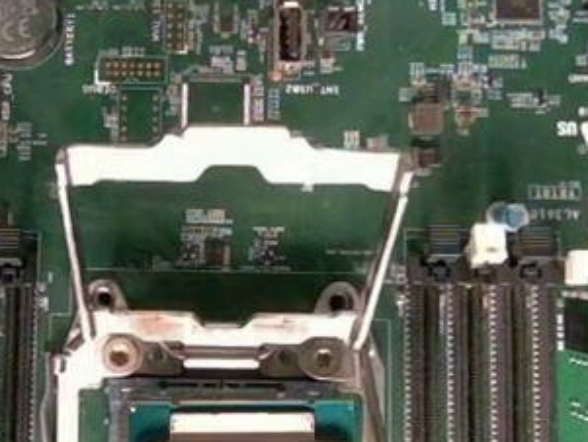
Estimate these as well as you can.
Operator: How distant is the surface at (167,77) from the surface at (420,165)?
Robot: The distance from the surface at (420,165) to the surface at (167,77) is 2.6 in.
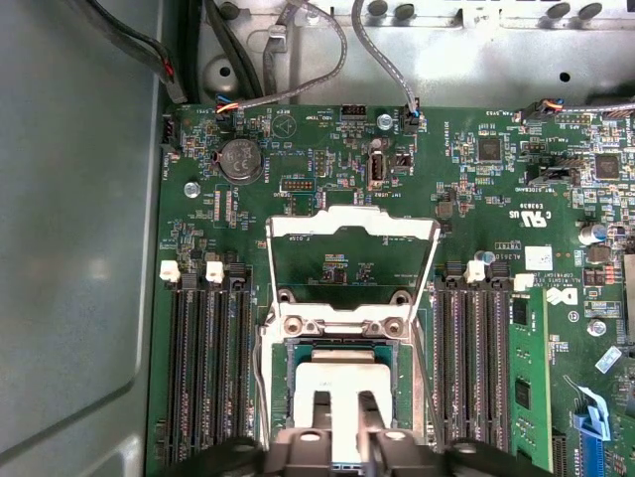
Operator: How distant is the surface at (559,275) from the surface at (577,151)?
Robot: The distance from the surface at (577,151) to the surface at (559,275) is 2.5 in.
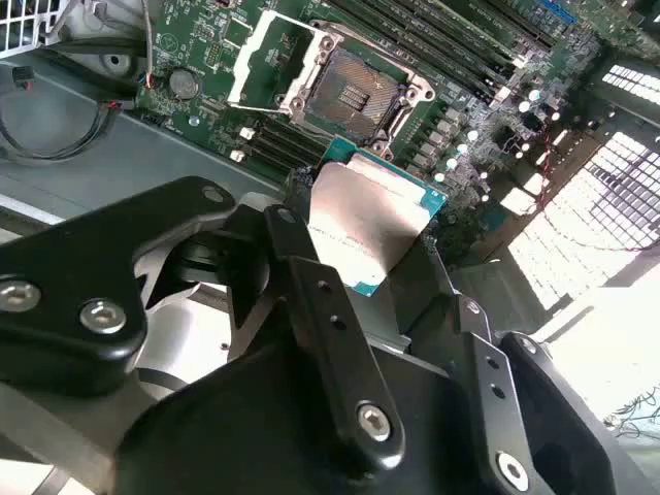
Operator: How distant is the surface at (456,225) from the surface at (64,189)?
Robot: The distance from the surface at (64,189) to the surface at (456,225) is 11.6 in.
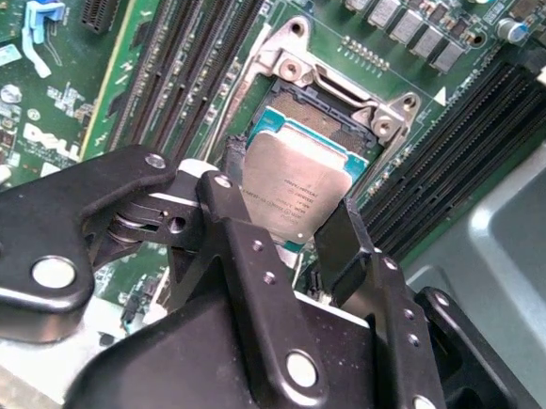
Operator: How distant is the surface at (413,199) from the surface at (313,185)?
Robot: The distance from the surface at (313,185) to the surface at (413,199) is 2.5 in.
